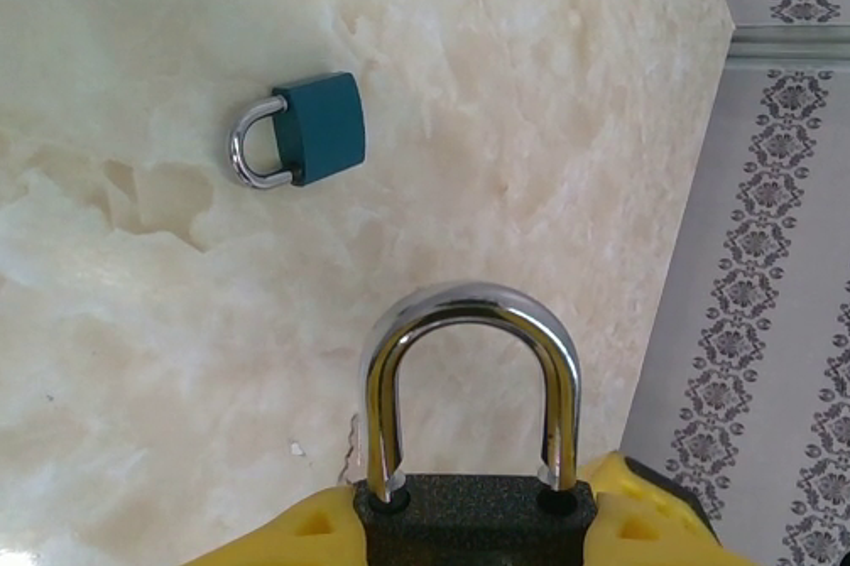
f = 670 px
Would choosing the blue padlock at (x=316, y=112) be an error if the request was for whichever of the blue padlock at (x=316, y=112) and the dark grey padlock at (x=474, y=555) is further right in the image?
yes

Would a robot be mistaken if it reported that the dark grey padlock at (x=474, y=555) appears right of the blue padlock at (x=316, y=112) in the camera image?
no

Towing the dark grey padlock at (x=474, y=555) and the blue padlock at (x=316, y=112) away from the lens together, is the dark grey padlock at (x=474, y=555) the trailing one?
yes

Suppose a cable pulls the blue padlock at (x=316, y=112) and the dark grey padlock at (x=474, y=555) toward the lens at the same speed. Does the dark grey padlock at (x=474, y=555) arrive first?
yes

